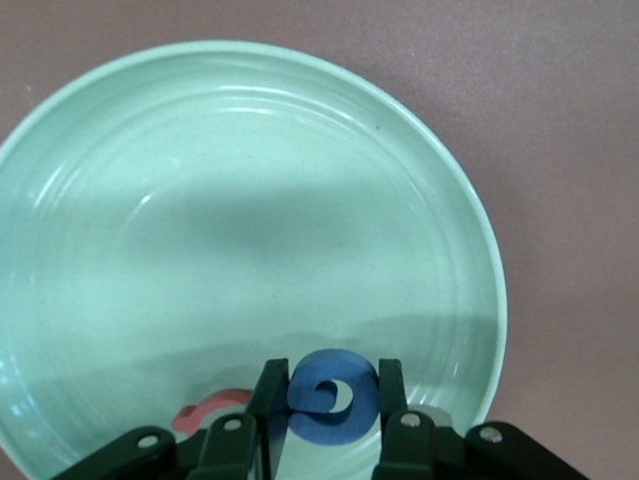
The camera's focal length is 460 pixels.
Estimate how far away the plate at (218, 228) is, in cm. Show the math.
Physical span ~ 13.4 cm
Opposite edges: (205, 42), (246, 388)
Span in pixels = sqrt((246 - 205)**2 + (388 - 42)**2) = 348 px
Distance from the camera = focal length * physical span / span in pixels = 460 * 13.4 / 348 = 17.7 cm
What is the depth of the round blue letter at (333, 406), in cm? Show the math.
Physical span ~ 3.0 cm
Opposite edges: (333, 350), (333, 444)
Span in pixels = 444 - 350 = 94 px
Distance from the camera = focal length * physical span / span in pixels = 460 * 3.0 / 94 = 14.7 cm
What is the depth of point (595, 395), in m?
0.196
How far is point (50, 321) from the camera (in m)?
0.183
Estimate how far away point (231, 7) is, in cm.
17.3
